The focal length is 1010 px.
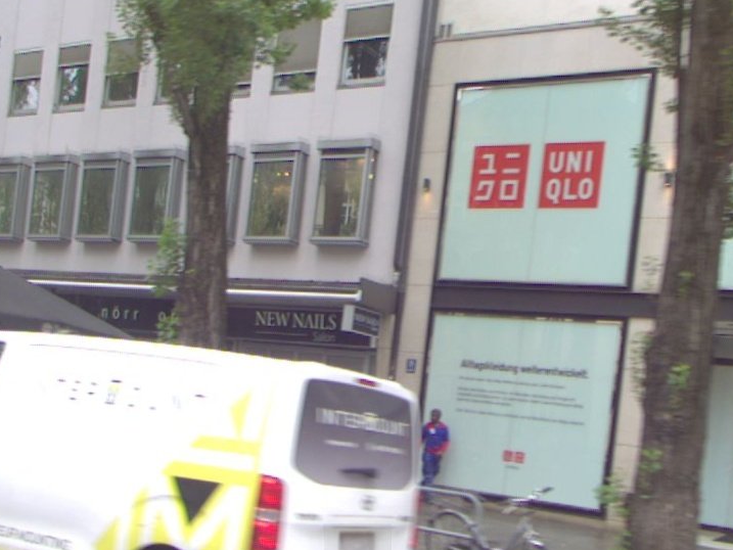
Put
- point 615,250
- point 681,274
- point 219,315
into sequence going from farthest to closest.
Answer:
point 615,250
point 219,315
point 681,274

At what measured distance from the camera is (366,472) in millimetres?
6003

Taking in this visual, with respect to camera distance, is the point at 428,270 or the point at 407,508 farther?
the point at 428,270

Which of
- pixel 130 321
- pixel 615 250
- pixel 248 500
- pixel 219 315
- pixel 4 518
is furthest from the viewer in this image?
pixel 130 321

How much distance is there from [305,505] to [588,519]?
12.3 metres

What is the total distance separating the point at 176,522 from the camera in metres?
5.56

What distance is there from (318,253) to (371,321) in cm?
257

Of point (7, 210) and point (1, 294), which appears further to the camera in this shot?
point (7, 210)

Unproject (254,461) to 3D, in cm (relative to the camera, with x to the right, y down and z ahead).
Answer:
(-62, 98, 544)

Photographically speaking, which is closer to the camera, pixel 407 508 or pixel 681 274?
pixel 407 508

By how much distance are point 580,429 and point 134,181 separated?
1209 cm

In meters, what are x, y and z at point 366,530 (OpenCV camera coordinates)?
(0.00, 1.49, 6.01)

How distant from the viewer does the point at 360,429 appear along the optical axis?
5991 millimetres

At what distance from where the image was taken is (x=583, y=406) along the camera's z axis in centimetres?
1718

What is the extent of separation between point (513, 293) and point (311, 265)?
456 cm

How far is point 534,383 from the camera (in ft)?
58.2

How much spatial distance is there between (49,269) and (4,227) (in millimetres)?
2436

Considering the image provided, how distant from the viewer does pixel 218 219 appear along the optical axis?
12.9 meters

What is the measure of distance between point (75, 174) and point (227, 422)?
20.5 metres

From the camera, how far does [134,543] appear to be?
18.6 ft

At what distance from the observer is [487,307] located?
18534 millimetres

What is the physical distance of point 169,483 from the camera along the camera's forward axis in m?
5.68

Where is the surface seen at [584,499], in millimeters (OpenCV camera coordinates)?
(3729, 3673, 16872)
